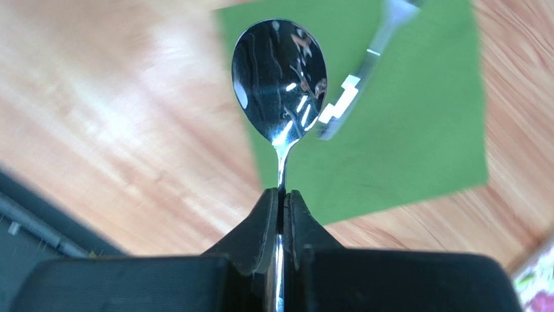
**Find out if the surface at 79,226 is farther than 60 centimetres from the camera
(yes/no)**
no

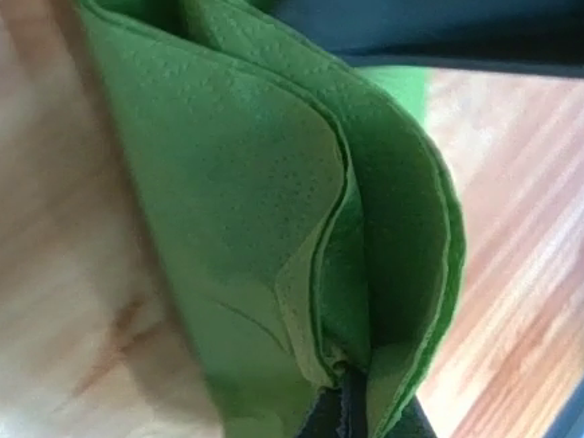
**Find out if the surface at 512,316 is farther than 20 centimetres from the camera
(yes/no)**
yes

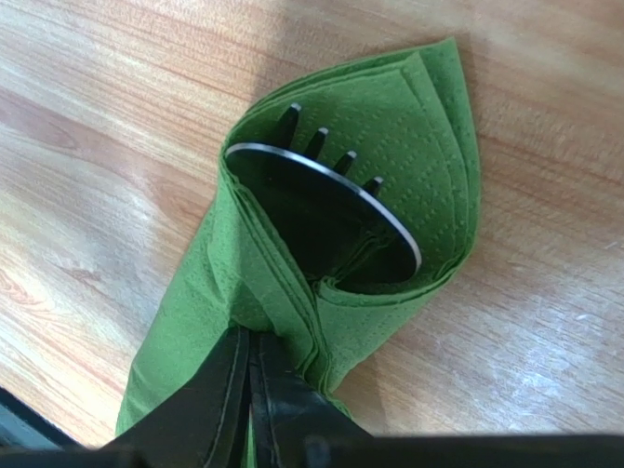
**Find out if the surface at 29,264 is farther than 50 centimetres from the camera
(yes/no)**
no

